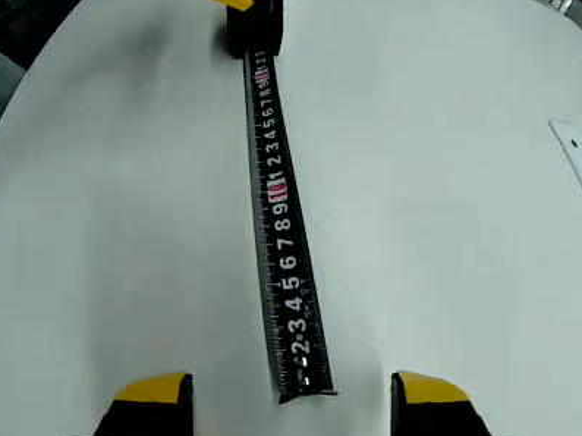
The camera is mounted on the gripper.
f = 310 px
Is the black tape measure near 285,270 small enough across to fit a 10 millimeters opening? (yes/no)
no
